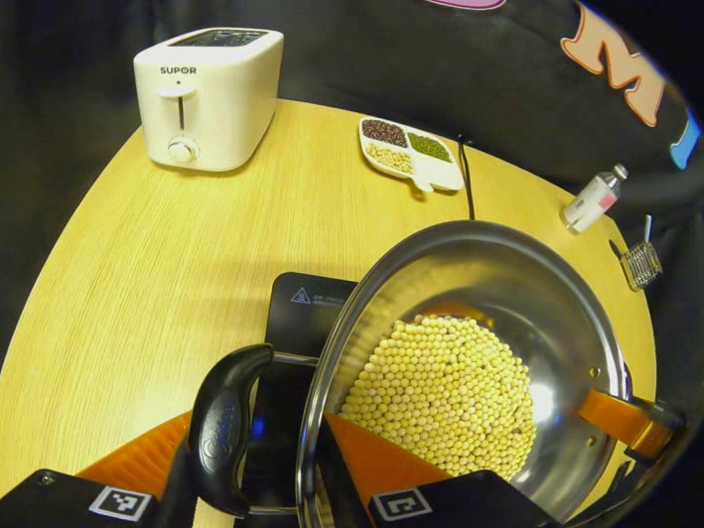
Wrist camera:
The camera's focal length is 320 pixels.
1. Any idea how far the cooktop near (303, 302) is from the spot at (268, 111)? A rough figure will do. Reply in plain English.
The cooktop near (303, 302) and the spot at (268, 111) sit about 29 cm from each other.
2. Any idea how far the toaster near (209, 100) is from the spot at (464, 280)? A rough figure will do. Reply in plain English.
The toaster near (209, 100) and the spot at (464, 280) sit about 26 cm from each other.
3. Any idea how far the spot at (493, 236) is from the spot at (429, 160)? A rough figure will do. Reply in plain English.
The spot at (493, 236) and the spot at (429, 160) sit about 29 cm from each other.
